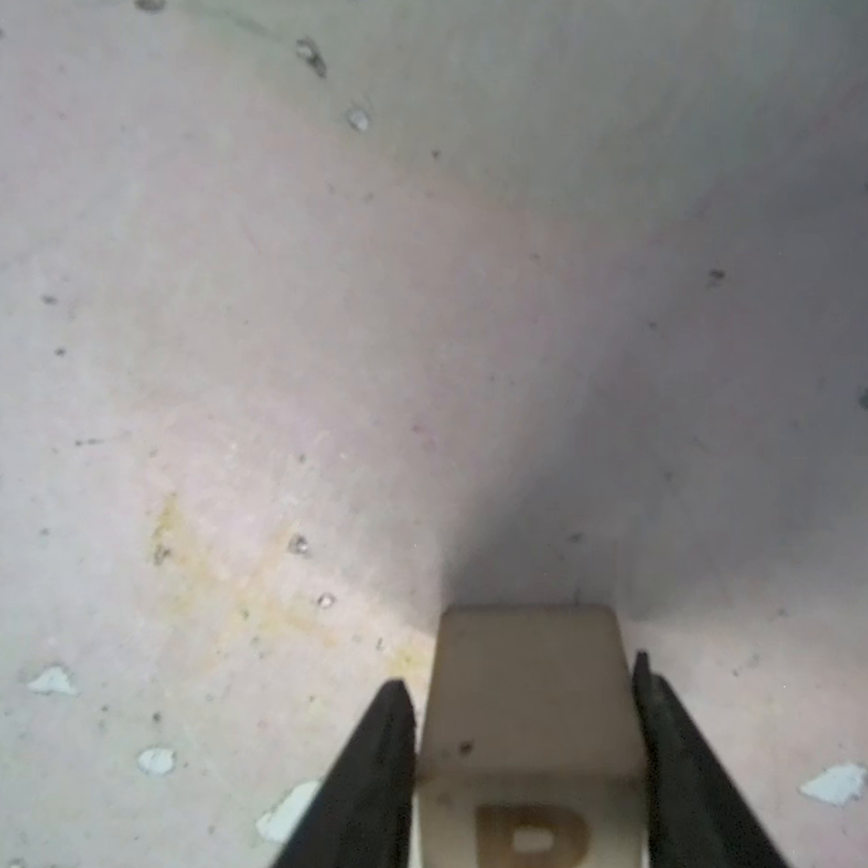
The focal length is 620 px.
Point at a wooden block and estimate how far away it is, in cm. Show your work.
Pixel: (533, 753)
Endpoints: (422, 744), (643, 744)
Apparent size = 643 - 422 = 221 px
Physical size ≈ 2.8 cm
Depth = focal length · physical size / apparent size = 620 · 2.8 / 221 = 7.9 cm
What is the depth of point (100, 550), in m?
0.101
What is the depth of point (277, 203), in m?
0.086
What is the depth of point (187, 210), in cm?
8.7
